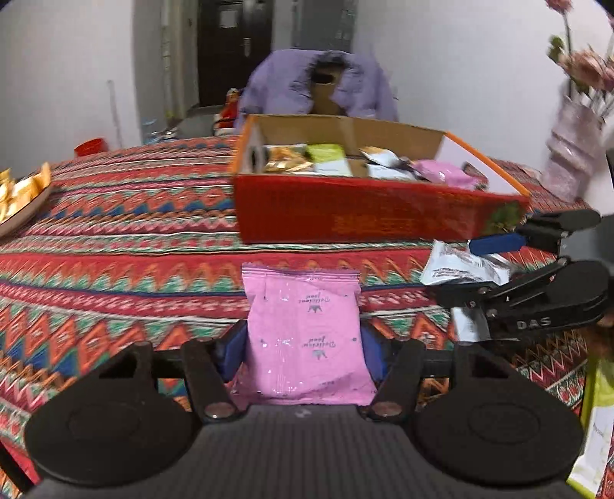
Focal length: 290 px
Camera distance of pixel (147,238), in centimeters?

25.9

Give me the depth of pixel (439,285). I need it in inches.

8.0

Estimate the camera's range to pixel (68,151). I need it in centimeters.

201.7

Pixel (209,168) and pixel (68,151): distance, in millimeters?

2933

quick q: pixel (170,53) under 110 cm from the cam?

Nope.

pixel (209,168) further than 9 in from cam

Yep.

